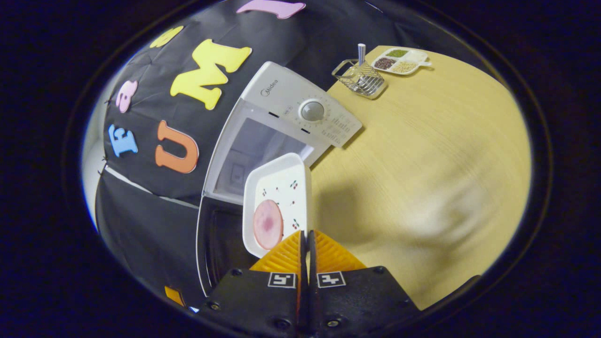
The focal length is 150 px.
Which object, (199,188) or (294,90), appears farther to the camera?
(199,188)

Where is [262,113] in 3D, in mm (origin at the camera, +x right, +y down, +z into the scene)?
(-70, -117, 253)

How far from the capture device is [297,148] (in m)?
0.395

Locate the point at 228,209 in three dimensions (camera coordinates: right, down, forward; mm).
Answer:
(-191, 121, 351)

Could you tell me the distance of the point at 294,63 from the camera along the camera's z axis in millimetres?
462

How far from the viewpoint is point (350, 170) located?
0.307 meters

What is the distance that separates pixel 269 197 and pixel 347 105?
0.360 meters

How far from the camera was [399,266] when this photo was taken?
0.467ft

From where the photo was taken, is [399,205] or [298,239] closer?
[298,239]

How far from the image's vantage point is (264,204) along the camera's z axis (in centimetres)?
23.6

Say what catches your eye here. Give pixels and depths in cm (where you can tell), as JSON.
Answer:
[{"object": "wooden table", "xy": [422, 154], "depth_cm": 18.9}, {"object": "white microwave oven", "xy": [286, 121]}, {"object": "oven door", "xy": [220, 244], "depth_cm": 28.6}, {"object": "white rectangular tray", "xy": [279, 187], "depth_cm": 22.8}]

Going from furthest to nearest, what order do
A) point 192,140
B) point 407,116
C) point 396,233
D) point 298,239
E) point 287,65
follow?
1. point 192,140
2. point 287,65
3. point 407,116
4. point 396,233
5. point 298,239

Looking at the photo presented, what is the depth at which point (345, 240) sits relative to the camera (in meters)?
0.245

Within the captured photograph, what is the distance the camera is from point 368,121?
31.1 centimetres

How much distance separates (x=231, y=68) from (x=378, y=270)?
0.724 m

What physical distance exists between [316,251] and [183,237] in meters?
0.988

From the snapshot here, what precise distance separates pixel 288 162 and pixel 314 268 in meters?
0.162

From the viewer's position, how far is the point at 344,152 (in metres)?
0.340
